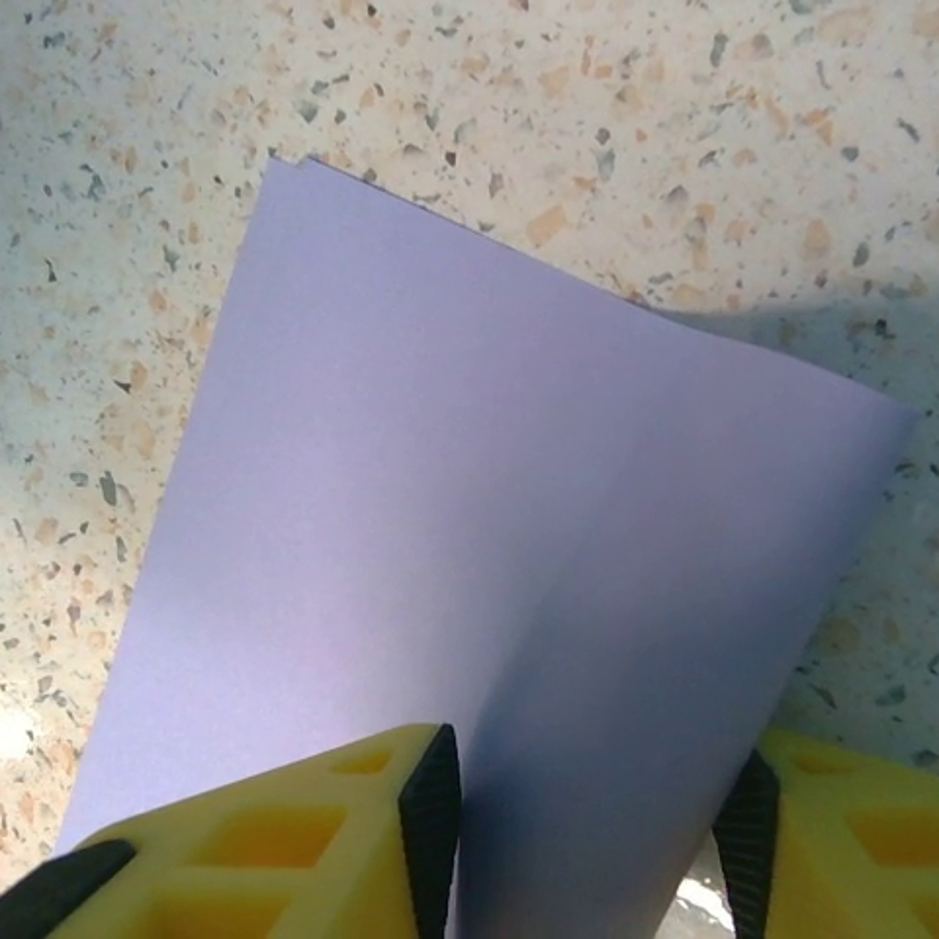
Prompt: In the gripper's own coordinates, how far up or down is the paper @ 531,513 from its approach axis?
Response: 2.6 centimetres up.

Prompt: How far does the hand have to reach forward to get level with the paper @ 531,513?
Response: 1.5 centimetres.

